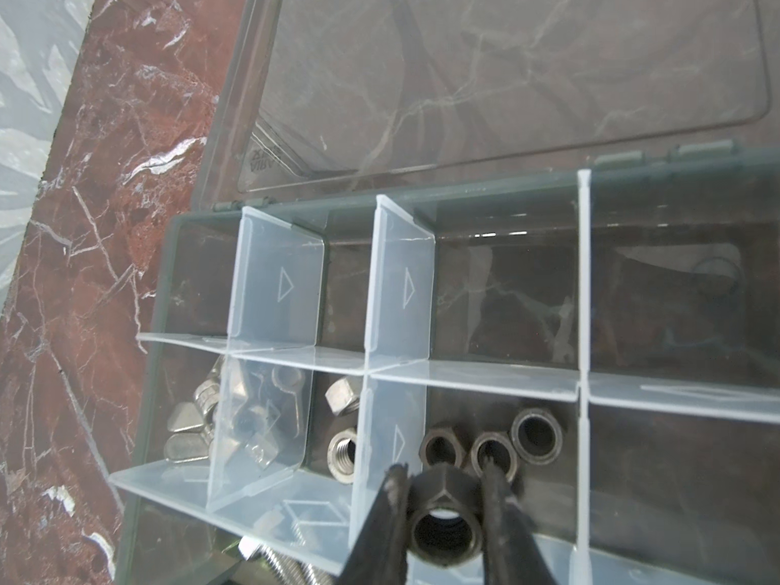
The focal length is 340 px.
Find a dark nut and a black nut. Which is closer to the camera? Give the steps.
Dark nut: pixel (491, 444), depth ≈ 15.4 cm
Black nut: pixel (444, 491), depth ≈ 9.0 cm
Compare the depths: 9.0 < 15.4
Closer: black nut
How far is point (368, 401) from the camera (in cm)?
12.5
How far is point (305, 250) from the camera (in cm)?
19.3
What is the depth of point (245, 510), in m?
0.15
